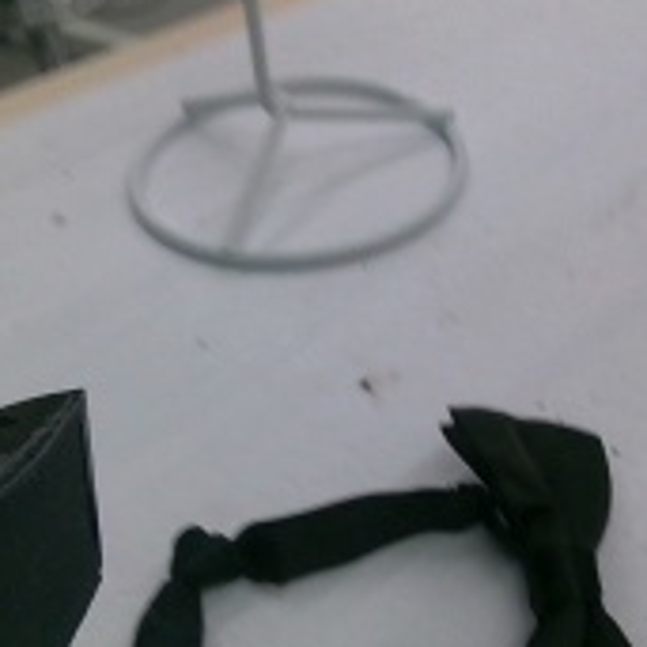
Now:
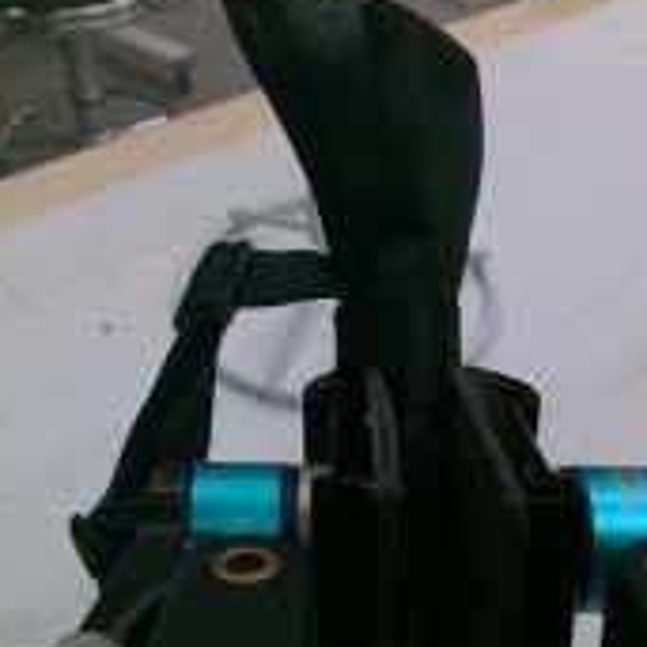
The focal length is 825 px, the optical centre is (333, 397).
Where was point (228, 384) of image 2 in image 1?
[185, 255]
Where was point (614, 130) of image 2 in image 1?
[579, 2]
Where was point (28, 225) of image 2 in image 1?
out of view
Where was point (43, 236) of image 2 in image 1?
out of view
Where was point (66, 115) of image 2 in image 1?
hidden
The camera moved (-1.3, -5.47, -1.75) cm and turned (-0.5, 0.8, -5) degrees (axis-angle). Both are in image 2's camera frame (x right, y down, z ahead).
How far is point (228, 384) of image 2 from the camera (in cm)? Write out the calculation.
Match in image 1: (185, 255)
Lens distortion: small
Corrected for the turn = (185, 255) rotated by (0.5, -0.8, 5) degrees = (186, 234)
Disparity in y = 234 - 384 = -150 px
Pixels from centre = 234 - 397 = -163 px
Depth = (focal length * move down - pixels from centre * move ahead) / disparity = (825 * (-5.47) - (-163) * (-1.75)) / (-150) = (-4512.75 - 285.25) / (-150) = -4798 / (-150) = 32.0 cm
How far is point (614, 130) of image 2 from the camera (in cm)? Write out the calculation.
Match in image 1: (579, 2)
Lens distortion: small
Corrected for the turn = (579, 2) rotated by (0.5, -0.8, 5) degrees = (601, 17)
Disparity in y = 17 - 130 = -113 px
Pixels from centre = 17 - 397 = -380 px
Depth = (focal length * move down - pixels from centre * move ahead) / disparity = (825 * (-5.47) - (-380) * (-1.75)) / (-113) = (-4512.75 - 665) / (-113) = -5177.75 / (-113) = 45.8 cm
